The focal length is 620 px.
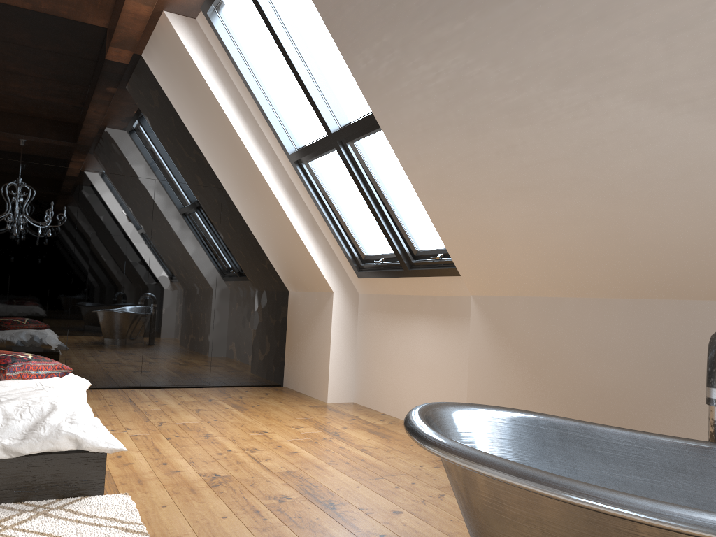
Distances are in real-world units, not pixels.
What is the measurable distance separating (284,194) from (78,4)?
7.90 feet

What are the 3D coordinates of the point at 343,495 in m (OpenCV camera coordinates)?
(-0.07, 1.08, 2.94)

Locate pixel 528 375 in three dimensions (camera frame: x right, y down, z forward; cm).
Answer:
(94, 59, 340)

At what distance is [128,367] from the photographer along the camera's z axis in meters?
5.84

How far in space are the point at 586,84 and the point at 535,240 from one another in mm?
928

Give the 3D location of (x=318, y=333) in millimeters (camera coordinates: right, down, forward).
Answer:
(-374, 619, 5870)

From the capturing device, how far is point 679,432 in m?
2.60

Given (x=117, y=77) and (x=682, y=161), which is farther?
(x=117, y=77)

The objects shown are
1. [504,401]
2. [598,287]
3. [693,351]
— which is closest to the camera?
[693,351]

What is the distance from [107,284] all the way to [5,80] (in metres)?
1.98

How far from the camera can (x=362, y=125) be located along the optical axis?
13.5 feet

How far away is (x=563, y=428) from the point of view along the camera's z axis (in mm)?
2035

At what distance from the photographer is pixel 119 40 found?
5366mm

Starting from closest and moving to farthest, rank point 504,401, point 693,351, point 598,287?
point 693,351, point 598,287, point 504,401

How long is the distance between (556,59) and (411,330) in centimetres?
285

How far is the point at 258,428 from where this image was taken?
14.2 feet

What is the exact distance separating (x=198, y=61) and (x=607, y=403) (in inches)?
160

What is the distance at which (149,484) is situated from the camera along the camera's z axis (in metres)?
2.94

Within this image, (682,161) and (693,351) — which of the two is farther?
(693,351)

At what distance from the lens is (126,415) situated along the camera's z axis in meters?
4.55

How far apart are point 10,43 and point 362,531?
523 cm

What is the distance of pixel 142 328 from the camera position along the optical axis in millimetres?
5900
